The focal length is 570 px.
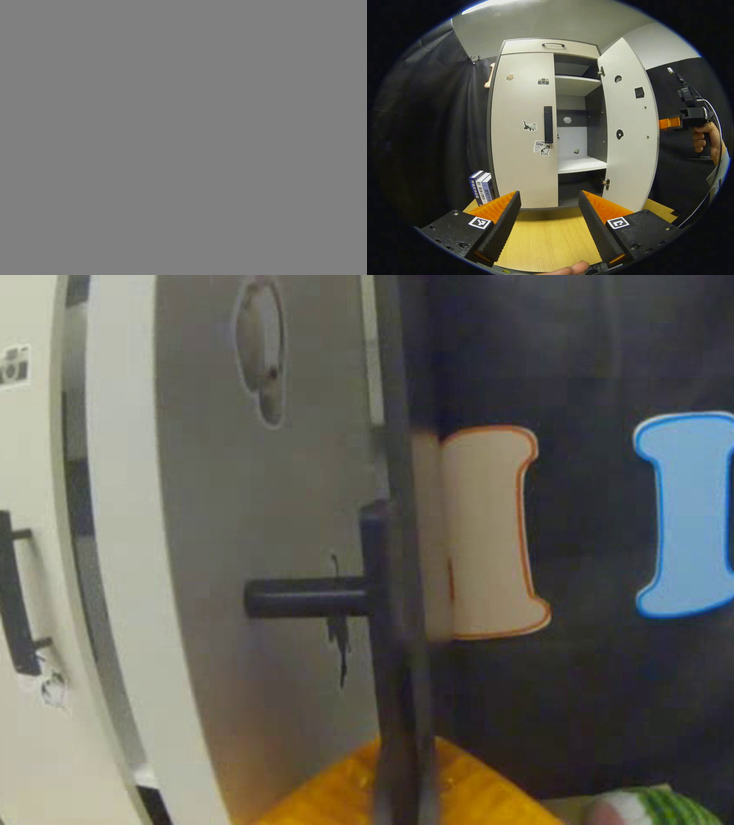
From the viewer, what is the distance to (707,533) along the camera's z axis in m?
0.645

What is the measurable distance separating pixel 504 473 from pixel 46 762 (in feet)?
2.172

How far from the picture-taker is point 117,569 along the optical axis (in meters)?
0.100

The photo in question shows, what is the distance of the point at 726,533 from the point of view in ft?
2.090

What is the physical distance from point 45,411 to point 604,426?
2.069ft

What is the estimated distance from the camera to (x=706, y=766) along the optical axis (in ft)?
2.425

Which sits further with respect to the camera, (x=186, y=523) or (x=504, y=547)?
(x=504, y=547)

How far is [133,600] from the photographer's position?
10.1 centimetres

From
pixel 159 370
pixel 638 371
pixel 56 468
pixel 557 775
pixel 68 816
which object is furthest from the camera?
pixel 557 775

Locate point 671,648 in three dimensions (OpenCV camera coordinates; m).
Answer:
(0.437, 0.170, 0.702)

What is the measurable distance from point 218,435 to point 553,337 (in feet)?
2.115

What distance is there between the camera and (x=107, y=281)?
0.296 feet

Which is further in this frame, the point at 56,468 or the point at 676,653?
the point at 676,653

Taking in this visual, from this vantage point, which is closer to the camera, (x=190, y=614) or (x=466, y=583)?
(x=190, y=614)

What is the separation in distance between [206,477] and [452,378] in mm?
613

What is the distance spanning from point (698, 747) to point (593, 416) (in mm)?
625

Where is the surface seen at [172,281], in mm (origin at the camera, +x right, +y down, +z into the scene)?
(-41, -62, 96)

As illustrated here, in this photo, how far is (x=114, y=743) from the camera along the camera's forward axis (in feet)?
1.423

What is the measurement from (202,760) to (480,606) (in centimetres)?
65.4

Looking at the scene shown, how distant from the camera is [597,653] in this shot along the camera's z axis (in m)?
0.729

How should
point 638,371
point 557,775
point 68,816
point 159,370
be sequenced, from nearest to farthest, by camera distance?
point 159,370 → point 68,816 → point 638,371 → point 557,775

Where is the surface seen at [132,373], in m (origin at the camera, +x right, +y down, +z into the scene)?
(-0.046, -0.037, 0.093)

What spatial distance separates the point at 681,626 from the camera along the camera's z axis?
689 millimetres
